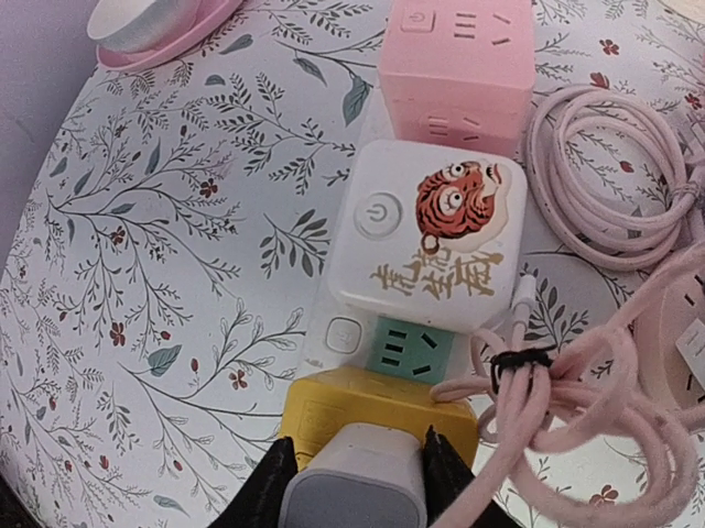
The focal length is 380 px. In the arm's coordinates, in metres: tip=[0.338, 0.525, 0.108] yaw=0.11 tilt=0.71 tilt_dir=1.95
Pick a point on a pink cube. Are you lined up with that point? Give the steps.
Pink cube: at (456, 63)
Where the gripper would land, going straight down: (359, 454)
Gap right in the image ≈ 0.038 m
Gap up in the image ≈ 0.127 m
Image right, in the arm's axes = (cos(yaw), sin(yaw)) = (cos(0.11), sin(0.11)) = (0.994, 0.110)
Image up, in the arm's axes = (-sin(yaw), cos(yaw)) = (-0.110, 0.994)
Move = gap right × image right + gap up × image up = 0.038 × (0.994, 0.110) + 0.127 × (-0.110, 0.994) = (0.024, 0.130) m
New position = tip + move = (0.338, 0.525) + (0.024, 0.130) = (0.362, 0.655) m
Distance to move = √(0.024² + 0.130²) = 0.132 m
Lined up (within 0.02 m)? 0.132 ≥ 0.02, so no
